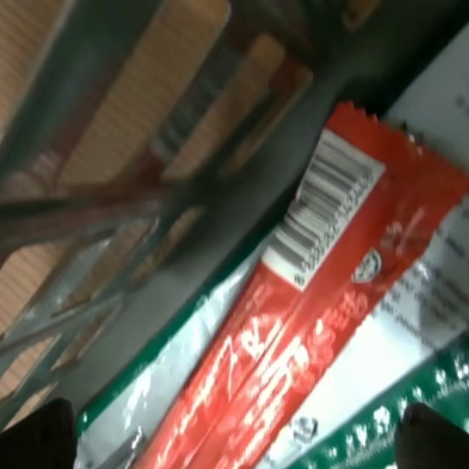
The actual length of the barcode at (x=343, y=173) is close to 3.2 cm.
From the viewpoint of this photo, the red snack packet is 9.6 cm away.
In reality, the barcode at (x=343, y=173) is 1.2 cm wide.
